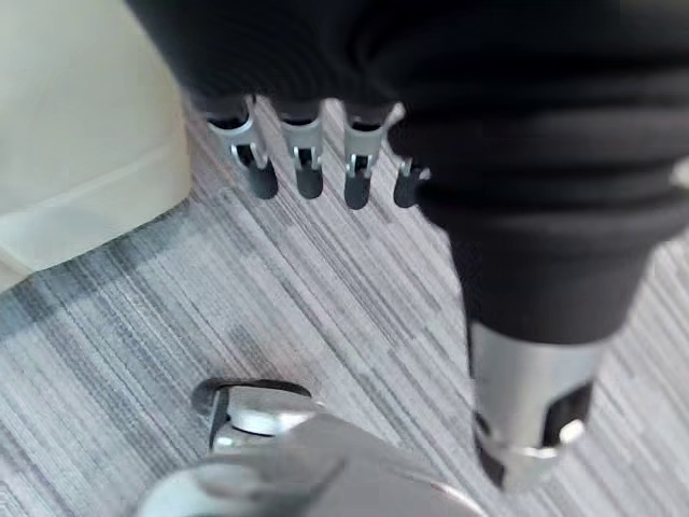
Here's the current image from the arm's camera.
The spot at (417, 222) is how far from the camera, in mm?
approx. 765 mm
What is the distance between the camera and the spot at (231, 288), in mm?
approx. 579 mm
The spot at (591, 77) from the spot at (145, 457), distance, in mm?
approx. 641 mm
the spot at (145, 457) further than 1100 mm from cam
nope
How much distance separates the camera from the spot at (591, 77), in mm?
approx. 51 mm
does the spot at (42, 355) sit closer to the lens than the spot at (542, 437) does
nope
Please compute the straight-line distance between the spot at (231, 288) and the spot at (144, 57). Give it in mm.
approx. 373 mm
How far apart, point to point, are the spot at (542, 437) and the spot at (42, 355), in mm?
approx. 651 mm
